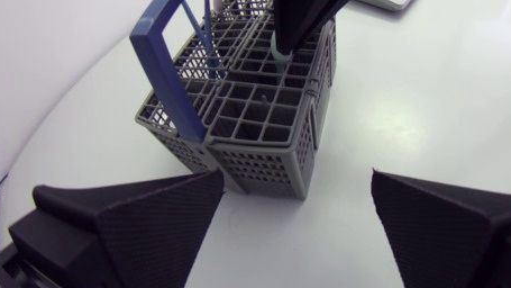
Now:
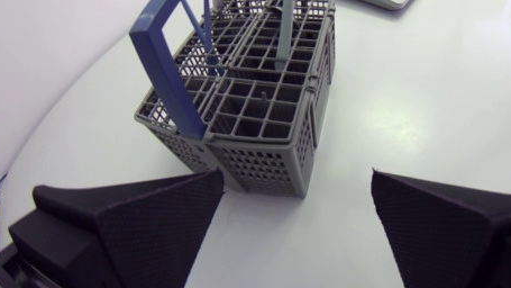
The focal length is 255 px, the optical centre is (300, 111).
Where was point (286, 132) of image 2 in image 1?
[286, 135]
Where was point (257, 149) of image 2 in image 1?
[257, 152]
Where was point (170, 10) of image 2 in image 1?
[170, 13]
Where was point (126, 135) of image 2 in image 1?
[126, 136]
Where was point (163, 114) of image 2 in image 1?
[164, 116]
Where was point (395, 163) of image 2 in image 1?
[395, 163]
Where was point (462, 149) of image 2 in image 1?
[462, 150]
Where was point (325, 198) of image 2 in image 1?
[325, 199]
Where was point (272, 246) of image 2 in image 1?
[272, 247]
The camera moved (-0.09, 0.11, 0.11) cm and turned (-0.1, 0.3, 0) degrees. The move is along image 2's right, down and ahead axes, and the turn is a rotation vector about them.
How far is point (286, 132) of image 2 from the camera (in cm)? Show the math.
Match in image 1: (286, 135)
Lens distortion: small
With the camera's turn undone = (286, 135) rotated by (0.1, -0.3, 0) degrees = (285, 135)
Shift in y = 135 − 132 = 3 px, too small to triangulate
Estimated depth ≈ 16.8 cm
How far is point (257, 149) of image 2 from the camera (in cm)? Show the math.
Match in image 1: (257, 152)
Lens distortion: small
With the camera's turn undone = (257, 152) rotated by (0.1, -0.3, 0) degrees = (256, 152)
Shift in y = 152 − 149 = 3 px, too small to triangulate
Estimated depth ≈ 16.3 cm
